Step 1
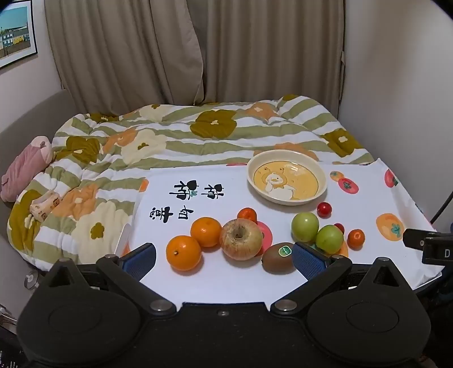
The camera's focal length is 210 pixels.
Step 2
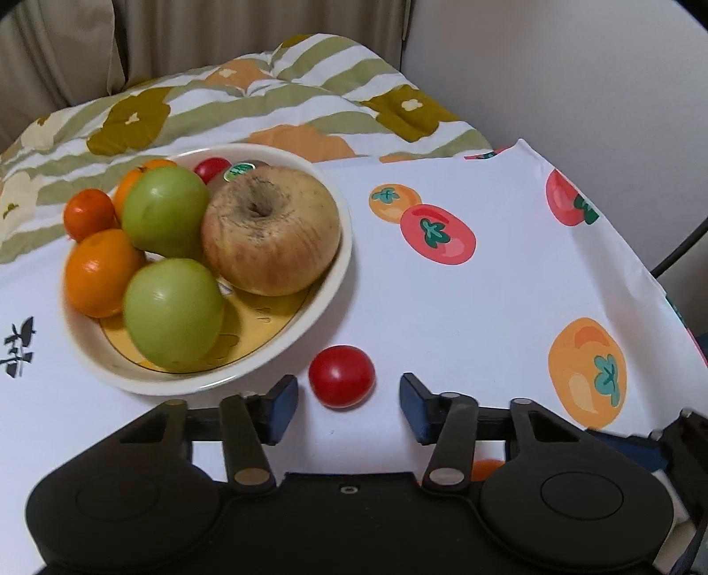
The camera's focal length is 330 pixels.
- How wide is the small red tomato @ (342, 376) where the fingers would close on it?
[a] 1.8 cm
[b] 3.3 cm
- b
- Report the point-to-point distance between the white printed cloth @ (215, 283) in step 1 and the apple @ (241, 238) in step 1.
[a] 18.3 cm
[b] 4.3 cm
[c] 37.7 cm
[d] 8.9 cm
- d
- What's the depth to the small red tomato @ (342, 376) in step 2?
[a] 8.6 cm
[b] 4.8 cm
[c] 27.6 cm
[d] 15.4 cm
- d
